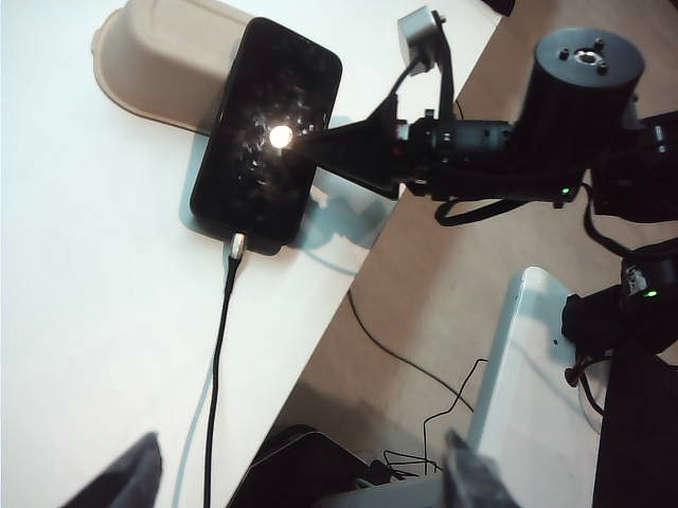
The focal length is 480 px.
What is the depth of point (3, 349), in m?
0.271
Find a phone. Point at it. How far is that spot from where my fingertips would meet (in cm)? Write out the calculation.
Where the fingertips would meet: pixel (301, 447), depth ~ 9.5 cm
Phone: pixel (252, 184), depth ~ 36.0 cm
Ahead = object depth - fingertip depth = 36.0 - 9.5 = 26.5 cm
Right of the fingertips ~ -6.2 cm
Down from the fingertips ~ -9.1 cm
Distance = sqrt(ahead**2 + right**2 + down**2) = sqrt(26.5**2 + (-6.2)**2 + (-9.1)**2) = 28.7 cm
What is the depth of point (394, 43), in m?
0.582
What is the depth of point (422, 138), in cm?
31.5
